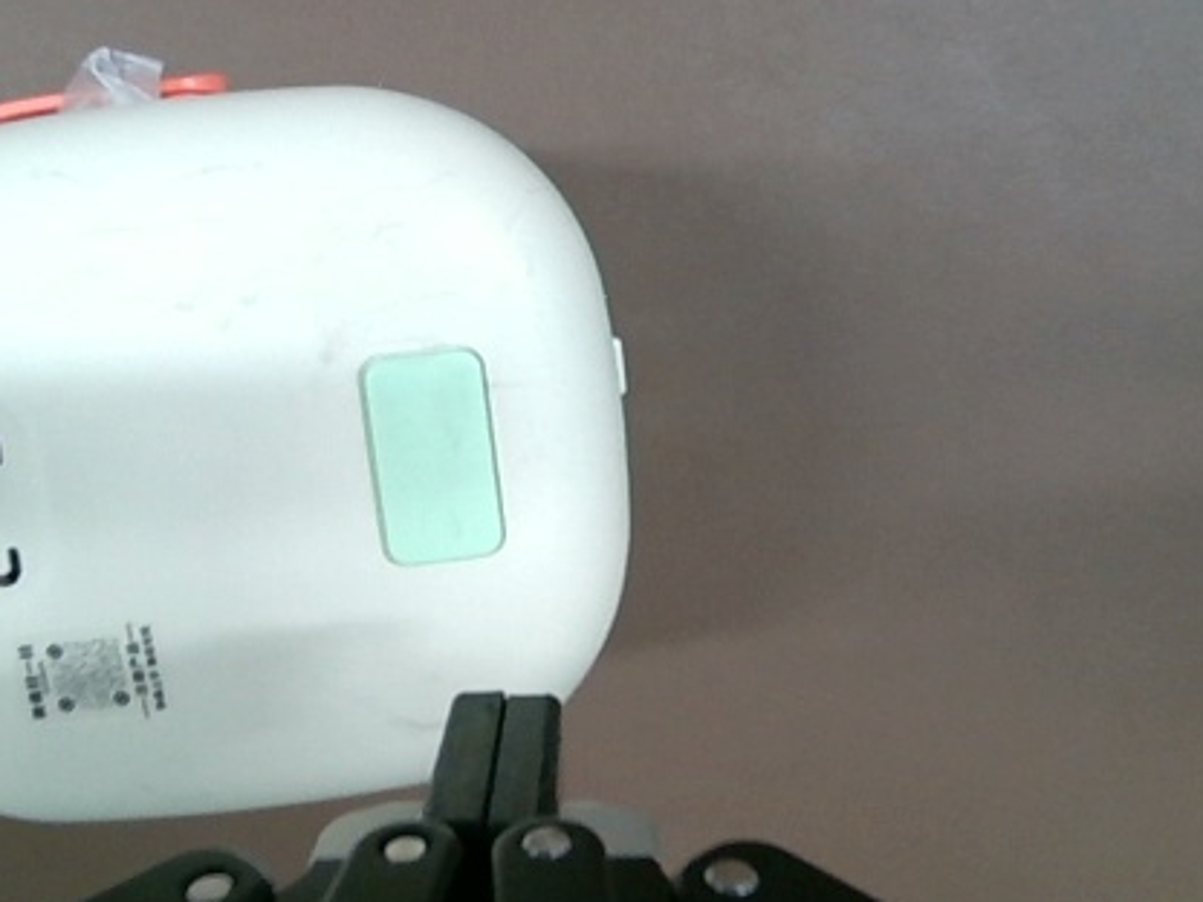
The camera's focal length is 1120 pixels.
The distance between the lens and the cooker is 23.2 centimetres.
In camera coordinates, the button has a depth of 23.3 centimetres.
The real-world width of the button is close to 2.6 centimetres.
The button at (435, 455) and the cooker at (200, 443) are 4.9 centimetres apart.
